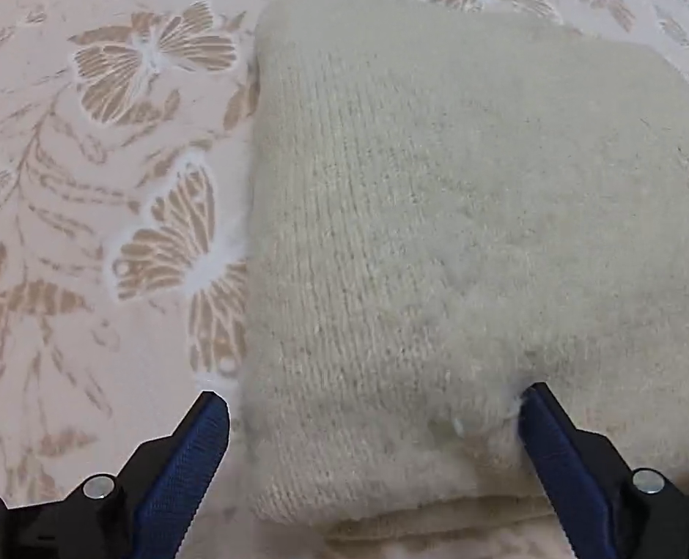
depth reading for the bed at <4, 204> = 20 cm
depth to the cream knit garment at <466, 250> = 13 cm
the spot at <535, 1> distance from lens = 33 cm
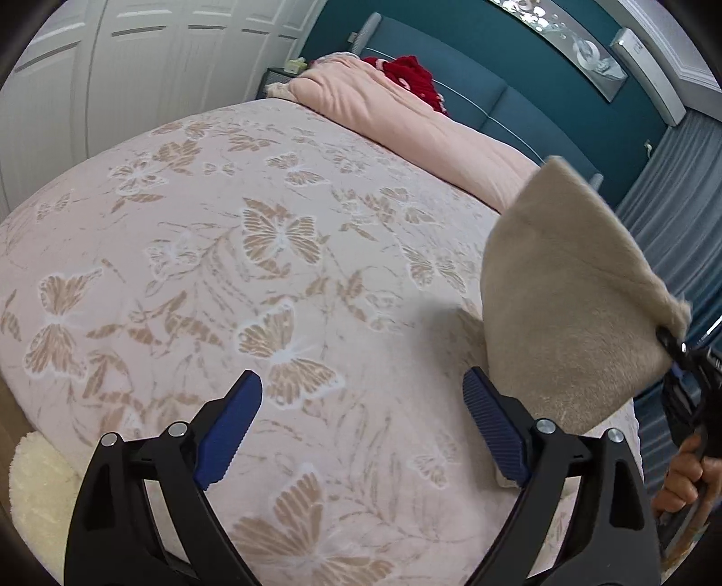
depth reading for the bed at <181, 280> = 25 cm
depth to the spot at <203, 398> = 19 cm
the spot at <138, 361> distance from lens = 18 cm
